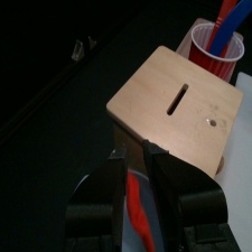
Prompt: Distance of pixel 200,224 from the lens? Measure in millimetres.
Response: 71mm

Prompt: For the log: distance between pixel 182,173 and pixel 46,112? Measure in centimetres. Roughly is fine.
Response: 39cm

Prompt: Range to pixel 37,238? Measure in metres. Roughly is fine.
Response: 0.28m

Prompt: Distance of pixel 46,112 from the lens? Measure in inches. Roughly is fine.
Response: 16in

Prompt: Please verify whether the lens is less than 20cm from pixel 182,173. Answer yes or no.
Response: yes

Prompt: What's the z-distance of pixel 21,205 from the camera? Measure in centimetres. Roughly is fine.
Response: 31cm

